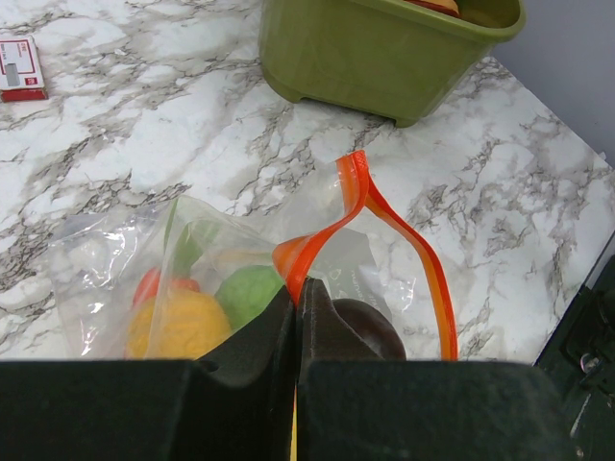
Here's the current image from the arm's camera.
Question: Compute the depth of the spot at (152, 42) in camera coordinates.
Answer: The camera's distance to the spot at (152, 42) comes out to 48.8 cm.

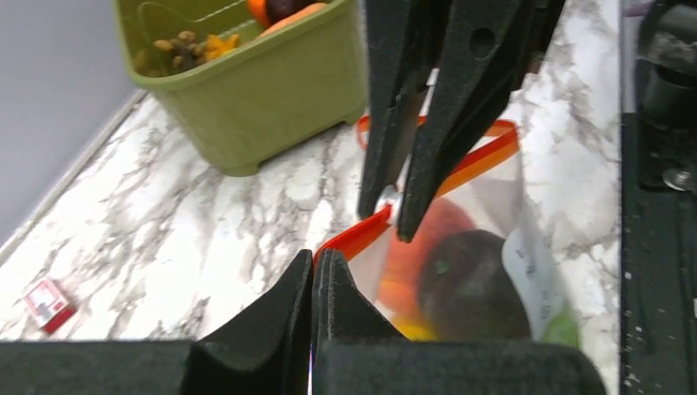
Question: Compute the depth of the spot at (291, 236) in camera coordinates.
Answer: The camera's distance to the spot at (291, 236) comes out to 51.0 cm.

